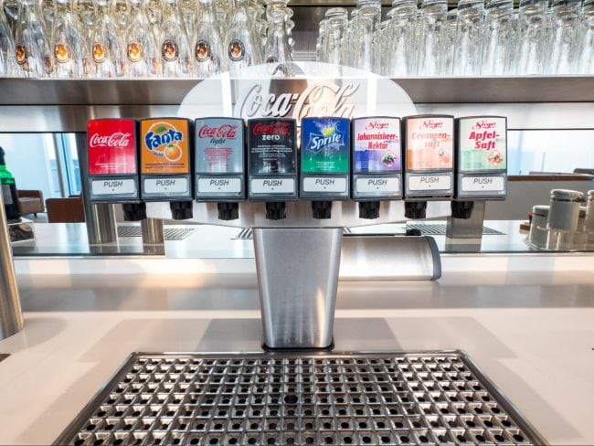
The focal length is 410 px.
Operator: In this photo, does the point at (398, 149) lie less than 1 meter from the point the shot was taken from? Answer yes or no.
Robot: Yes.
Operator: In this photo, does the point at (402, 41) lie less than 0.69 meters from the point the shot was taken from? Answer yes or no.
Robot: No.
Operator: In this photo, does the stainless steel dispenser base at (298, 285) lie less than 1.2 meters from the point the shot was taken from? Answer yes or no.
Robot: Yes.
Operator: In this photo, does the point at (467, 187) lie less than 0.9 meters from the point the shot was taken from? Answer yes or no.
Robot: Yes.
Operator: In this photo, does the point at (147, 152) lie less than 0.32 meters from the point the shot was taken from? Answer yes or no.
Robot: No.
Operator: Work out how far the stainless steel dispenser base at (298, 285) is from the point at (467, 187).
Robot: It comes to 10.9 inches.
